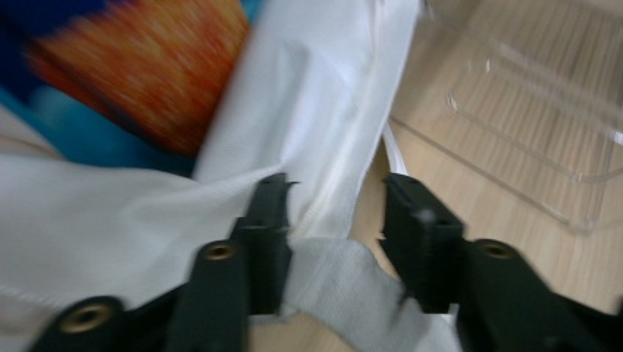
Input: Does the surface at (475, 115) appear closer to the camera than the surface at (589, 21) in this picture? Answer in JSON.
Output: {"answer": true}
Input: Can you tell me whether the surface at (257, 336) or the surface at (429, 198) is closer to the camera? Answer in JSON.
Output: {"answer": "surface at (429, 198)"}
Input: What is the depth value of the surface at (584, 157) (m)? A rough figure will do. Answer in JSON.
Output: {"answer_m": 0.21}
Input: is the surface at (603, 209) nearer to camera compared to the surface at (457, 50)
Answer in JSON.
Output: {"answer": true}
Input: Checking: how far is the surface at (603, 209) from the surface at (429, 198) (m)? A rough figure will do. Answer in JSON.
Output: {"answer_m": 0.19}
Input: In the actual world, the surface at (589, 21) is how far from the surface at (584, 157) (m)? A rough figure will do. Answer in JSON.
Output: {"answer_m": 0.16}
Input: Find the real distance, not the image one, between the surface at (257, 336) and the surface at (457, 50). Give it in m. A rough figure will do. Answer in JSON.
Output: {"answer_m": 0.24}
